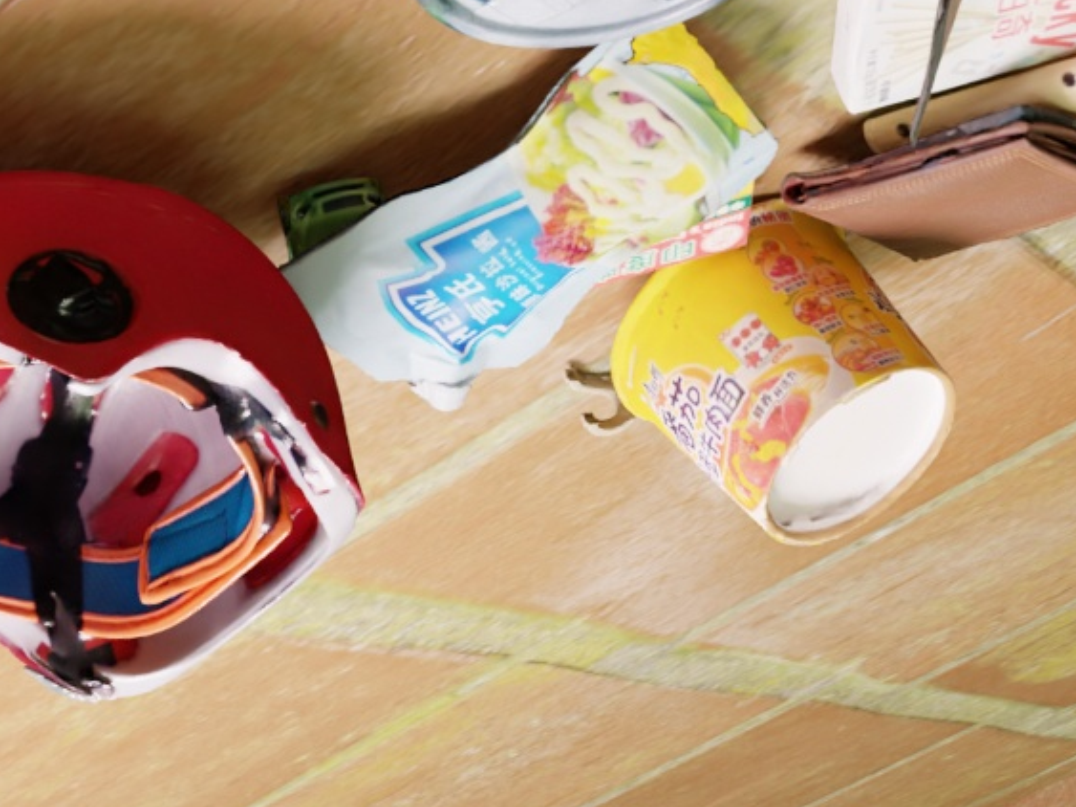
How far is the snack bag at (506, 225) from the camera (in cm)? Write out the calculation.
Opposite edges: (351, 364), (739, 96)
Physical size ≈ 18.7 cm
Size in pixels = √((739 − 351)² + (364 − 96)²) = 472 px
Focal length ≈ 1750 px
Depth = focal length × physical size ÷ size in pixels = 1750 × 18.7 ÷ 472 = 69.3 cm
